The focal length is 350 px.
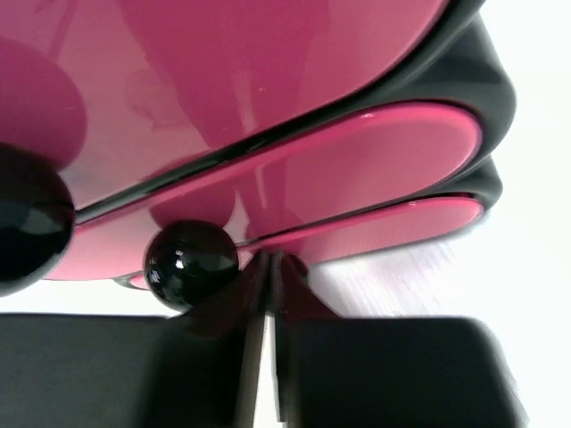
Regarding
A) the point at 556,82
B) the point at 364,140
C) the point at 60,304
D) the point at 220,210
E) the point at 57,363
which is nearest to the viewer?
the point at 57,363

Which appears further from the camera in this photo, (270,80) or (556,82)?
(556,82)

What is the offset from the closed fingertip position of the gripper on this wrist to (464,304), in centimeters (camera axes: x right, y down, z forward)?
(8.6, 2.1, 0.5)

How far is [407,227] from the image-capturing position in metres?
0.138

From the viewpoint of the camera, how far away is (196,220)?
0.110 meters

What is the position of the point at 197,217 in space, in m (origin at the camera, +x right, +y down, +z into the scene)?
(-0.028, -0.001, 0.109)

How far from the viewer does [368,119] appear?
0.076 m

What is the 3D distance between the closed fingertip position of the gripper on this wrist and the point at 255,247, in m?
0.013

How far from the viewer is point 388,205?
0.119 m

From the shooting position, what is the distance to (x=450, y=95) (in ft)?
0.242

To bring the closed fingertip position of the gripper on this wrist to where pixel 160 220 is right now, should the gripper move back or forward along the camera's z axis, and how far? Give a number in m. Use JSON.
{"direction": "back", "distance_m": 0.039}

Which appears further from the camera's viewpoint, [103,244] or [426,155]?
[103,244]

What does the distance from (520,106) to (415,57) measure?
13.5cm

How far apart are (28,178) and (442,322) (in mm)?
82

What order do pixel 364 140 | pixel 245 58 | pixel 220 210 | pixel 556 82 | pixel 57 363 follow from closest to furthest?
pixel 57 363 → pixel 245 58 → pixel 364 140 → pixel 220 210 → pixel 556 82

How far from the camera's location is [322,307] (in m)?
0.087

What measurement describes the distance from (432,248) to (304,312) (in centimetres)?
10.8

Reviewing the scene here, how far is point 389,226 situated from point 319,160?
5.9 cm

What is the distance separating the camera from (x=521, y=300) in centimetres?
14.5

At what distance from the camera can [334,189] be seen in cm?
10.2

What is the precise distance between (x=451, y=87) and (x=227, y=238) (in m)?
0.075

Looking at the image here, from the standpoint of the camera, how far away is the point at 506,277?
0.492 ft

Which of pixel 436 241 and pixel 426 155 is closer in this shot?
pixel 426 155

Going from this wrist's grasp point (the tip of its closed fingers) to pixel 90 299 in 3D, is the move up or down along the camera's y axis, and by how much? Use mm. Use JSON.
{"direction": "down", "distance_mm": 48}

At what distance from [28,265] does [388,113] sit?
84 millimetres

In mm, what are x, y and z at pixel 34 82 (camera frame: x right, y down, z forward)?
(-44, -24, 61)

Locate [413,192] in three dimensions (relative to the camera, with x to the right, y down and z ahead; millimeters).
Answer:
(40, -9, 109)
